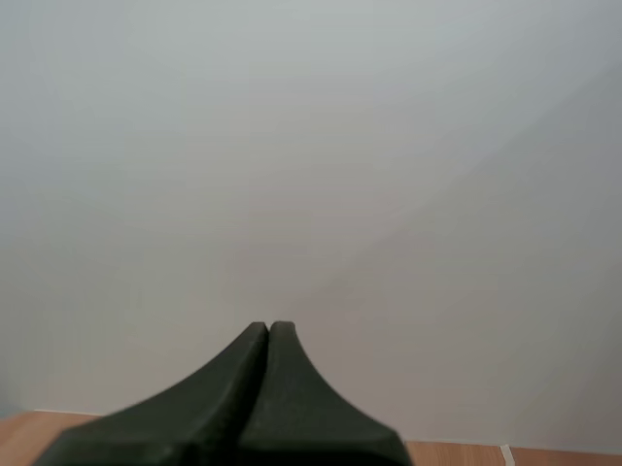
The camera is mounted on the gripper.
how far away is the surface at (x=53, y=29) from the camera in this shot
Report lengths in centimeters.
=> Roughly 46.2 cm from the viewpoint.
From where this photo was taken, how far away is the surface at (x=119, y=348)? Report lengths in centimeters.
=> I'd say 60.2 cm.
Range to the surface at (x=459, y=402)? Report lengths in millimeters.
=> I'd estimate 527 mm.
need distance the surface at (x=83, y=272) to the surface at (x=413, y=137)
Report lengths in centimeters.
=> Straight line: 51.4 cm.
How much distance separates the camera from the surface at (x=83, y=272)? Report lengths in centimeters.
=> About 56.8 cm.
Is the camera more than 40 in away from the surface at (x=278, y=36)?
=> No
